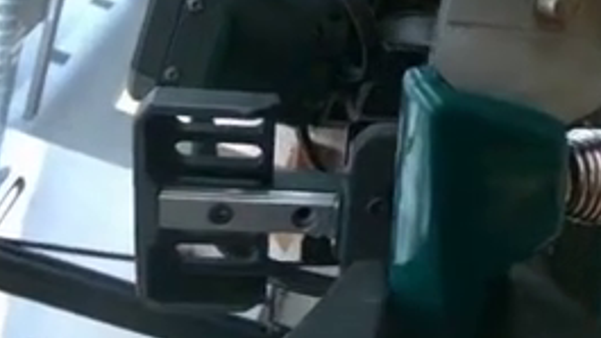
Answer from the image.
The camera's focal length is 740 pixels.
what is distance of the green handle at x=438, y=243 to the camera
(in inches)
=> 3.3in.
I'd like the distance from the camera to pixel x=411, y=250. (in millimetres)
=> 86mm.
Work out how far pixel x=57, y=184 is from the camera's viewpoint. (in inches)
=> 213.7in.
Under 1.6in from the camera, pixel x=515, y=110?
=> No.
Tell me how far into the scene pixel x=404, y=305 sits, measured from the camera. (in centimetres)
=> 9.0cm.
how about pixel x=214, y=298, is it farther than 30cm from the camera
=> No.
